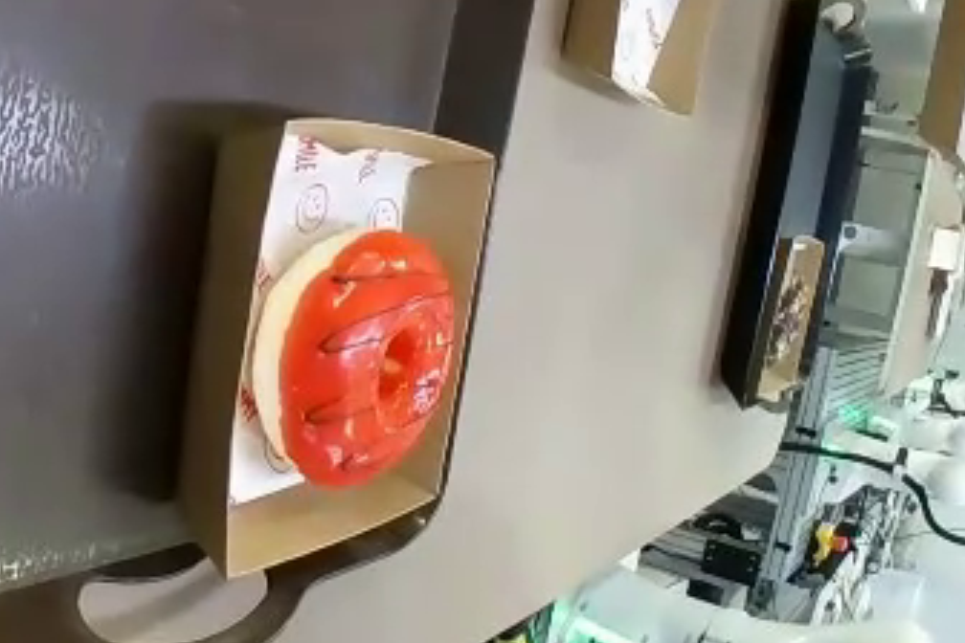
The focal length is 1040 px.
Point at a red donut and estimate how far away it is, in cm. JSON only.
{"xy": [354, 325], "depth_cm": 33.9}
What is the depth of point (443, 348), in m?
0.394
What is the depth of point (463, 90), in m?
0.414
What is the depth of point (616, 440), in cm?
70.9
